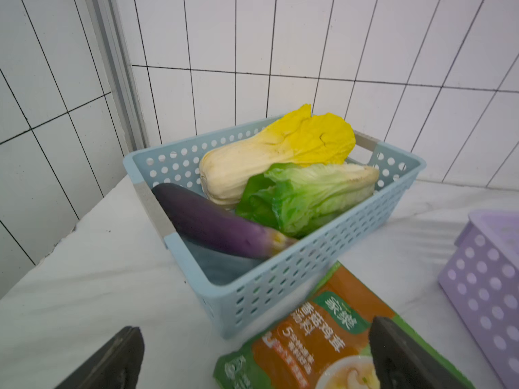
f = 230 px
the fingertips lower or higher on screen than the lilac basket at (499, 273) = lower
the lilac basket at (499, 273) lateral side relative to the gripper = right
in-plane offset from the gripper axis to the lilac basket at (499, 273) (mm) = right 198; down 36
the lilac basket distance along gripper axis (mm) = 72
